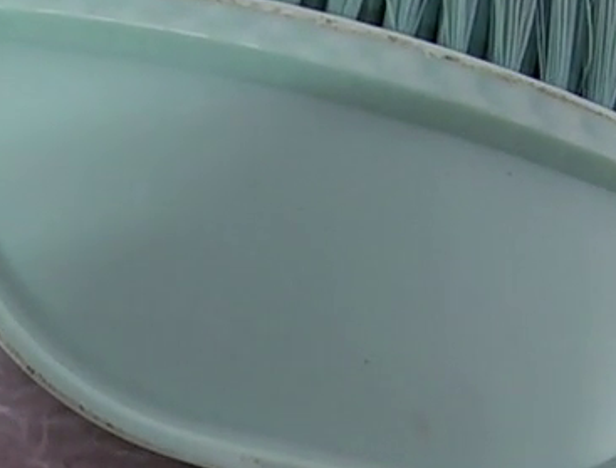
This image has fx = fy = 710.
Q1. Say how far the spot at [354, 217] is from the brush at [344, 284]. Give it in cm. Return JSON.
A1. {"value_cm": 0.8}

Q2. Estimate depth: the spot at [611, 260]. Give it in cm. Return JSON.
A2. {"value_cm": 8.3}

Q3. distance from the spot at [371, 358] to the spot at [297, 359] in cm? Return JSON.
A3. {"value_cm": 0.8}

